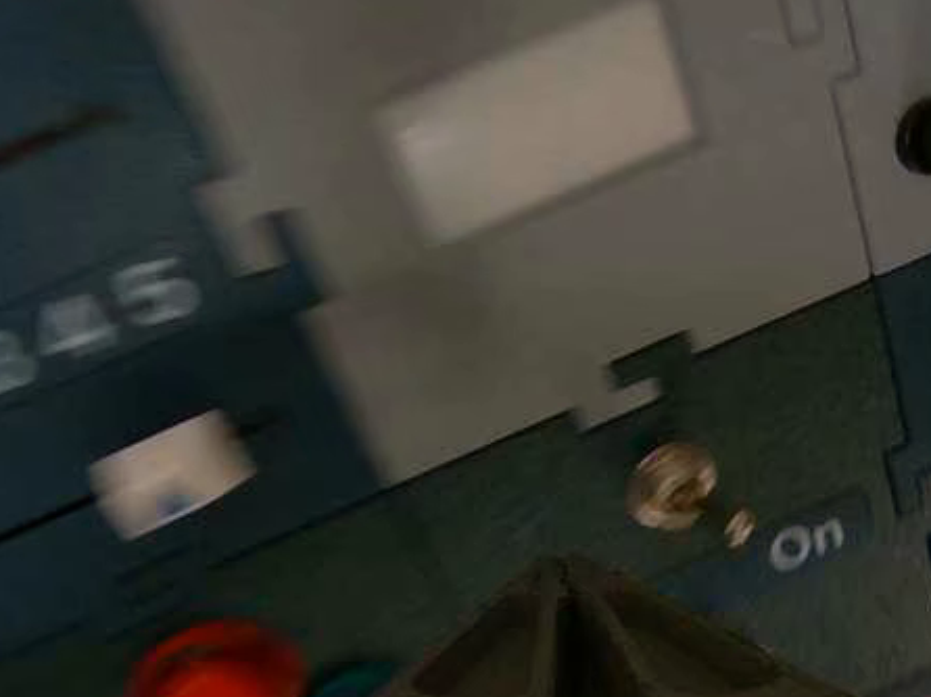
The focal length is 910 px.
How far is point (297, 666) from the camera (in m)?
0.180
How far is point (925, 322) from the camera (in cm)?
17.7
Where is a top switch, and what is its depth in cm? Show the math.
Position in the image: (675, 489)
Endpoints: (686, 528), (705, 449)
Size in pixels = √((705 − 686)² + (528 − 449)²) = 81 px
Actual size ≈ 1.7 cm
Depth = focal length × actual size ÷ size in pixels = 910 × 1.7 ÷ 81 = 19.1 cm
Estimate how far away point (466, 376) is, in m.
0.165
